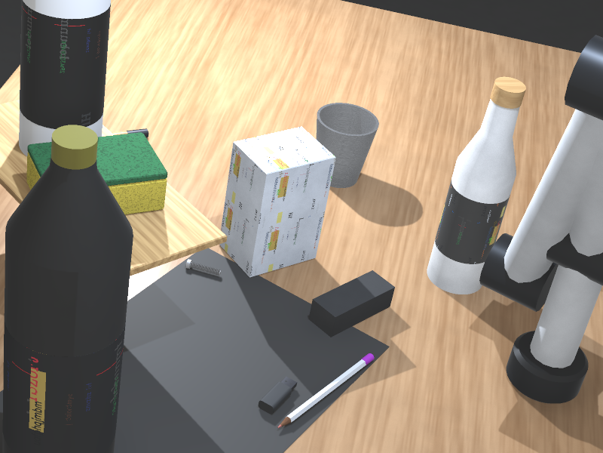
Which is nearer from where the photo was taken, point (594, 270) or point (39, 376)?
point (39, 376)

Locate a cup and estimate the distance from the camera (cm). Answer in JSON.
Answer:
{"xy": [346, 144], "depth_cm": 132.1}

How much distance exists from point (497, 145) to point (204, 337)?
1.092 ft

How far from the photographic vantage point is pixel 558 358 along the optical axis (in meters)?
1.105

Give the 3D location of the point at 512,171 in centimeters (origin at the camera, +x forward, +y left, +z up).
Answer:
(116.8, -20.6, 5.4)

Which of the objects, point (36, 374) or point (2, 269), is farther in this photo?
point (2, 269)

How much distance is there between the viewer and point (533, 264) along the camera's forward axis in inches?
42.52

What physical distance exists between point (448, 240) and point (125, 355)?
34.7cm

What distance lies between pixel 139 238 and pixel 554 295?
37.4cm

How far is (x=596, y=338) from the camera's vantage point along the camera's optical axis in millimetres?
1214

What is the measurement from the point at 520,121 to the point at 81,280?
880 millimetres

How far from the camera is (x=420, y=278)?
4.100 feet

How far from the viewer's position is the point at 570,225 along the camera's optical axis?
3.334ft

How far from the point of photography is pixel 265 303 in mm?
1177

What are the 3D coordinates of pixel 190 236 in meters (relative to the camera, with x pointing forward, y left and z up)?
(1.045, 0.097, -0.009)

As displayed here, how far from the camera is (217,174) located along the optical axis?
1350 mm

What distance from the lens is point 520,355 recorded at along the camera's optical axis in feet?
3.674

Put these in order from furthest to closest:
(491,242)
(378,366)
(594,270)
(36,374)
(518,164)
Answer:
(518,164)
(491,242)
(378,366)
(594,270)
(36,374)
